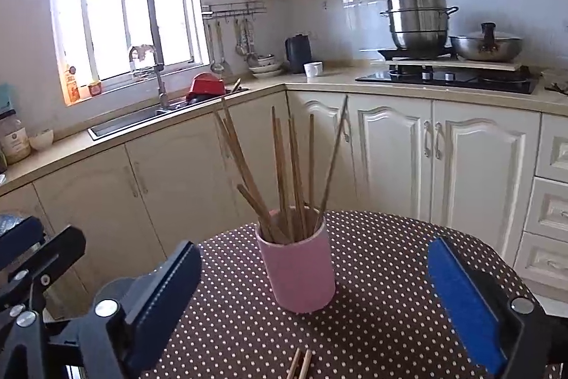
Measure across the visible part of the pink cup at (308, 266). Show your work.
Physical size ≈ 7.7 cm
Edge pixels: (267, 273), (332, 263)
Size in the image = √((332 − 267)² + (273 − 263)²) = 66 px
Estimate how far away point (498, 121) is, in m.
0.932
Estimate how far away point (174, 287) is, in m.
0.090
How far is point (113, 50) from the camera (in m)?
1.527
